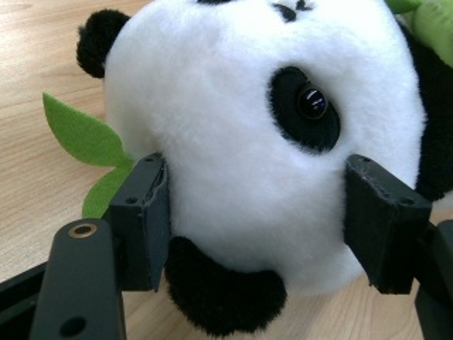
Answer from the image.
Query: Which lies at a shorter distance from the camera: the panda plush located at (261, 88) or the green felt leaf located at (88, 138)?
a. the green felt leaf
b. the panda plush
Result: b. the panda plush
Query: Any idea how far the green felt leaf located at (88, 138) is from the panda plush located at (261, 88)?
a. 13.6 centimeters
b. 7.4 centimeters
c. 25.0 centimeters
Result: b. 7.4 centimeters
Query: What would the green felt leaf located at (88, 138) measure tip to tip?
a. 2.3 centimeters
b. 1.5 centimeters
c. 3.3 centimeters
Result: c. 3.3 centimeters
